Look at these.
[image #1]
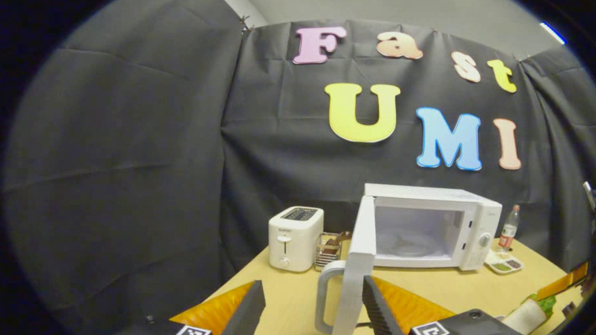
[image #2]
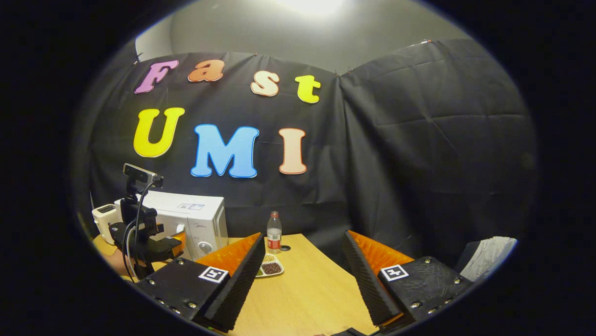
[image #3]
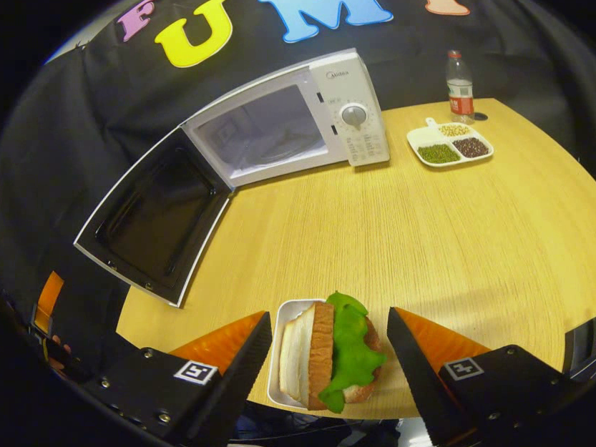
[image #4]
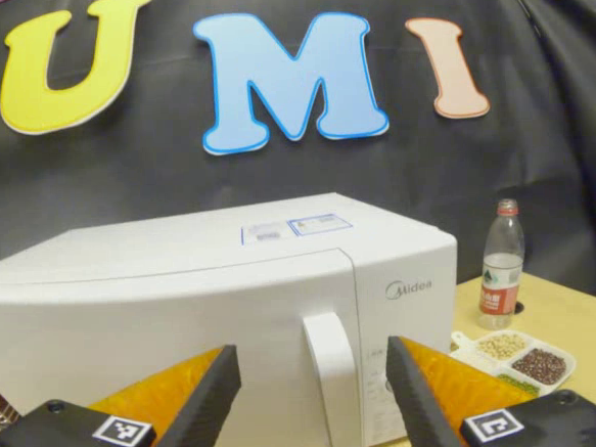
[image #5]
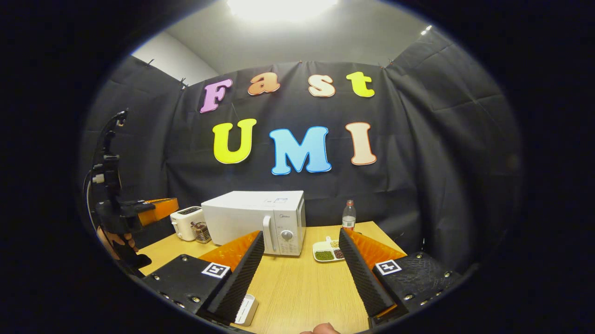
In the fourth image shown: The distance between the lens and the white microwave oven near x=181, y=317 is 6.9 in.
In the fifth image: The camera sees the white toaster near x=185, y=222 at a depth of 21.1 in.
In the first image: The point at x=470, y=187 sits 31.2 in from the camera.
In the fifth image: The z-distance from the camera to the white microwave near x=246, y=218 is 19.6 in.
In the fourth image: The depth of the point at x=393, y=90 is 24.7 in.
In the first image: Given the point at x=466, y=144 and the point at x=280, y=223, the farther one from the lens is the point at x=466, y=144.
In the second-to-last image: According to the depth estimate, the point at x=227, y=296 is 7.0 in from the camera.
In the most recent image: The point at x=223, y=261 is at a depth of 3.1 in.
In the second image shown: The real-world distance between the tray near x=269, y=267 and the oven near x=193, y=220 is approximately 12.4 in.
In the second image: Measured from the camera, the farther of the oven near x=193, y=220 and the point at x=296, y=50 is the point at x=296, y=50.
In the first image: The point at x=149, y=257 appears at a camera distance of 22.4 in.
